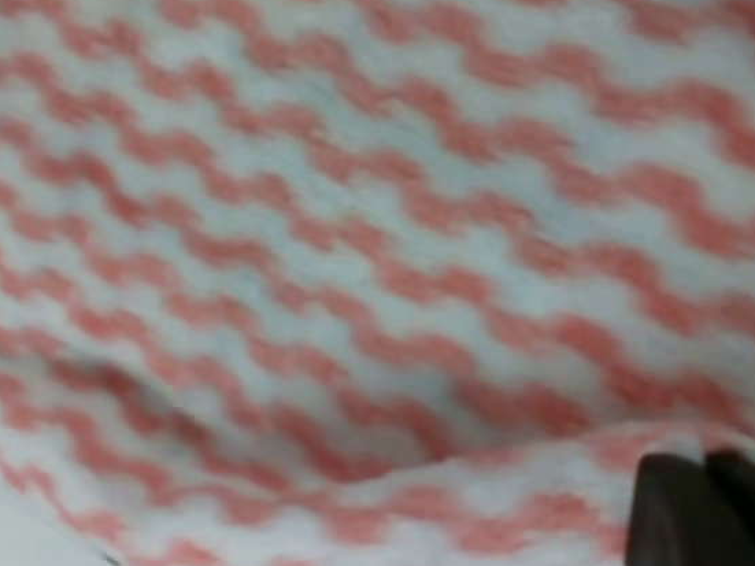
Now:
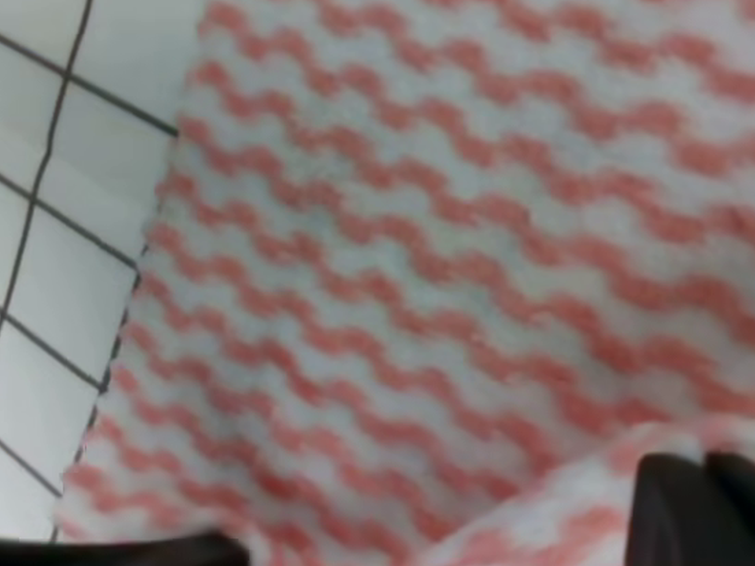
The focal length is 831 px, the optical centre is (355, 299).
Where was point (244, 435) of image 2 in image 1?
[57, 267]
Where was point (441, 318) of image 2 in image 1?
[279, 112]
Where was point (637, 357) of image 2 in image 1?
[493, 140]
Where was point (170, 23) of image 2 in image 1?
out of view
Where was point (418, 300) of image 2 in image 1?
[253, 92]
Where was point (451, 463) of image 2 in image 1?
[290, 280]
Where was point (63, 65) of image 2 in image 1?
out of view
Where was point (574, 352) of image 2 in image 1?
[425, 141]
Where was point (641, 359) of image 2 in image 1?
[497, 143]
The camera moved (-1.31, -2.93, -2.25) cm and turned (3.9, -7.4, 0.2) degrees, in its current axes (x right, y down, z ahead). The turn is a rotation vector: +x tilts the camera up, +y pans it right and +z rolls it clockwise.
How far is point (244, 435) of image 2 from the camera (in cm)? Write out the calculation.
Match in image 1: (57, 267)
Lens distortion: small
With the camera's turn undone = (57, 267) rotated by (-3.9, 7.4, -0.2) degrees = (173, 325)
Shift in y = 325 - 435 = -110 px
Pixels from centre = 325 - 299 = 26 px
Depth = (focal length · move down - pixels from centre · move ahead) / shift = (831 · (-2.93) - 26 · (-2.25)) / (-110) = (-2434.83 - (-58.5)) / (-110) = -2376.33 / (-110) = 21.6 cm
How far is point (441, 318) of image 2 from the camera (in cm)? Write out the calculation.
Match in image 1: (279, 112)
Lens distortion: small
With the camera's turn undone = (279, 112) rotated by (-3.9, 7.4, -0.2) degrees = (386, 171)
Shift in y = 171 - 318 = -147 px
Pixels from centre = 171 - 299 = -128 px
Depth = (focal length · move down - pixels from centre · move ahead) / shift = (831 · (-2.93) - (-128) · (-2.25)) / (-147) = (-2434.83 - 288) / (-147) = -2722.83 / (-147) = 18.5 cm
